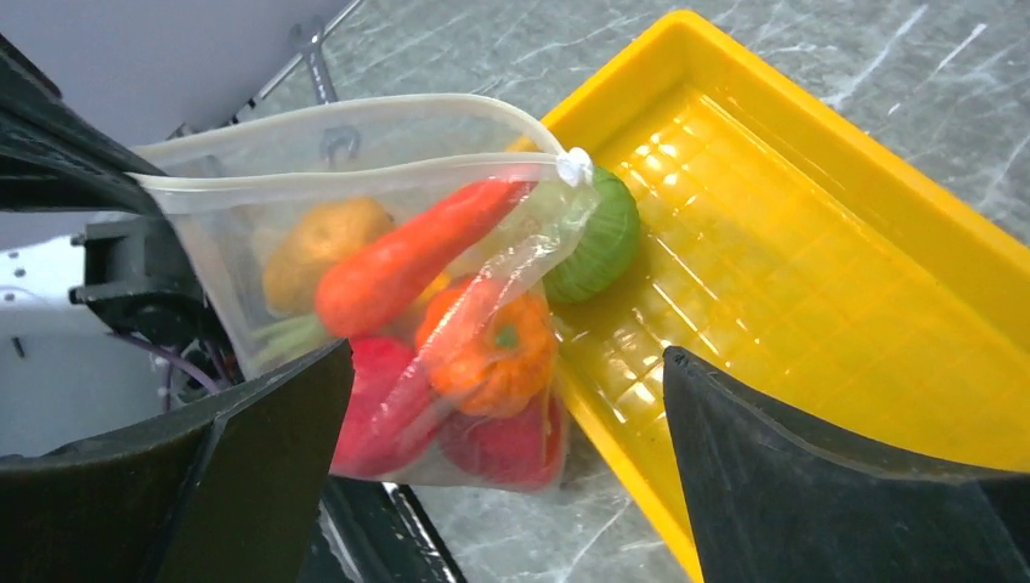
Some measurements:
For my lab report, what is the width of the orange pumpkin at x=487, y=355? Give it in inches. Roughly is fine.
About 3 inches across.
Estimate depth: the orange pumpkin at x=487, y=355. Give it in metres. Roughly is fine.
It's 0.28 metres away.
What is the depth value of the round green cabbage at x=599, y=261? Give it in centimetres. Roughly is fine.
That's 34 centimetres.
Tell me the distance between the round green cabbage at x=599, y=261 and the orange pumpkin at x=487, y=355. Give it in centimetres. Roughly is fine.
11 centimetres or so.
